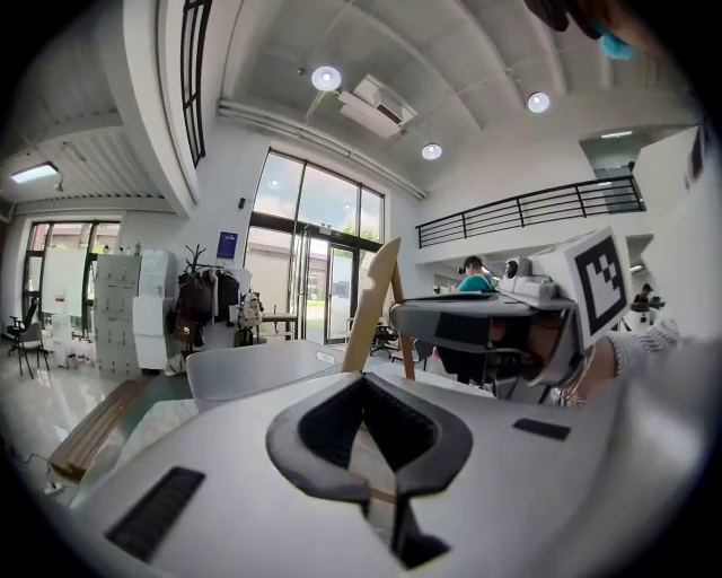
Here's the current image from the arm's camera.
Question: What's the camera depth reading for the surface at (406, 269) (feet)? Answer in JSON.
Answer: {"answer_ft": 16.9}

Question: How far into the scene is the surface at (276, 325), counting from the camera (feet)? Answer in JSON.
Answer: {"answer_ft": 10.0}

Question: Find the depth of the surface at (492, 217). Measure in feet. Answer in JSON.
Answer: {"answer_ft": 11.9}

